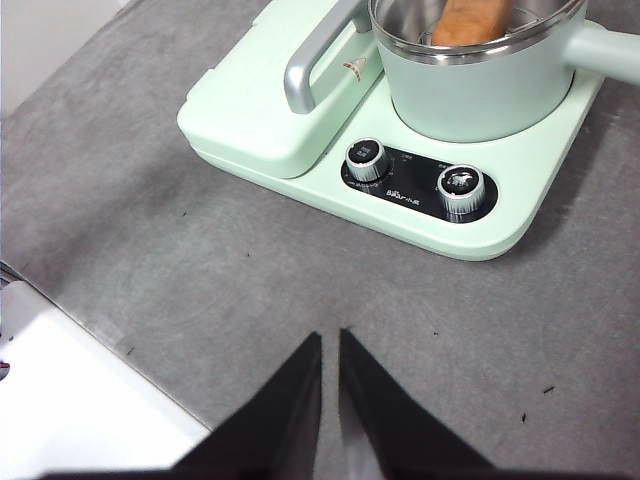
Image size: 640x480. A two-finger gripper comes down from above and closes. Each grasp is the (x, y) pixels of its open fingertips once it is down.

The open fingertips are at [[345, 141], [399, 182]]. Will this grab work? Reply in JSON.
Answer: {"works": true}

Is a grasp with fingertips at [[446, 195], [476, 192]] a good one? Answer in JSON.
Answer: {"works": false, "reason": "too_narrow"}

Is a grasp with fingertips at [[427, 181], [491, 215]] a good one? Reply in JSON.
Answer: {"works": true}

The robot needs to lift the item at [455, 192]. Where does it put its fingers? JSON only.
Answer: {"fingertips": [[425, 197], [498, 189]]}

